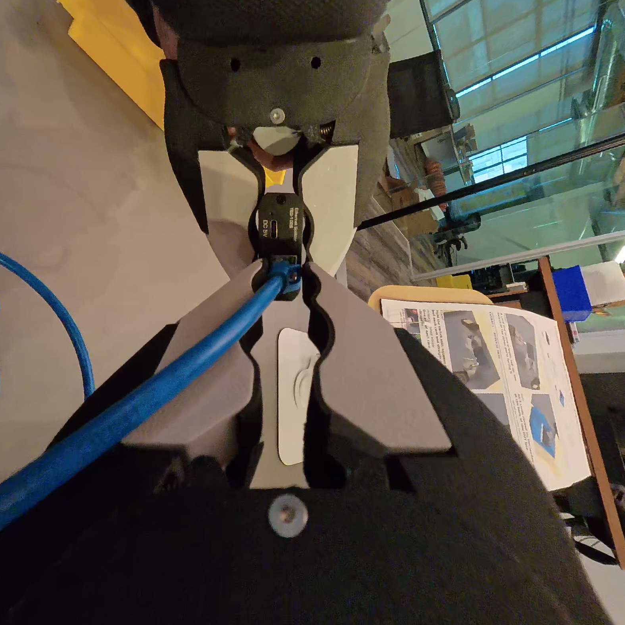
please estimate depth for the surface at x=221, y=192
0.145 m
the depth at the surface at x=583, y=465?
0.625 m
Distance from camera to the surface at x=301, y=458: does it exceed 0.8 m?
No
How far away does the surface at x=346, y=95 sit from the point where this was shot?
0.124 m
